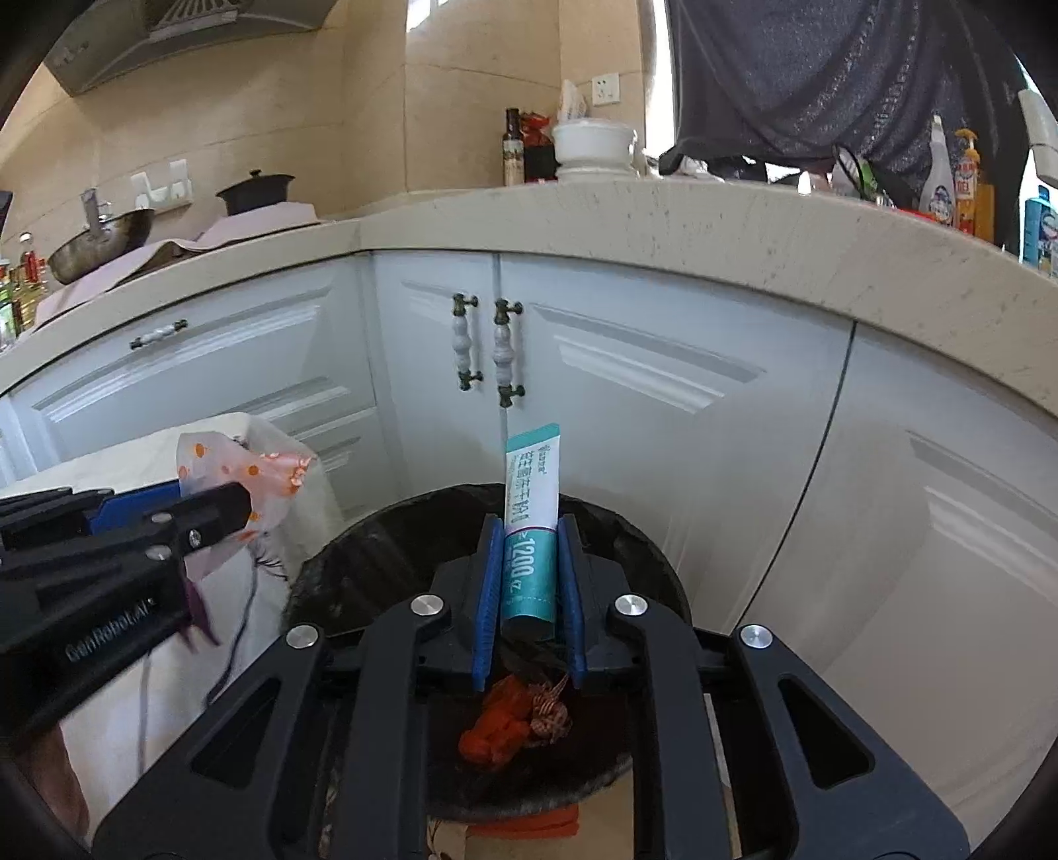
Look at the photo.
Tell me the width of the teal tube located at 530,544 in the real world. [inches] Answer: 0.6 inches.
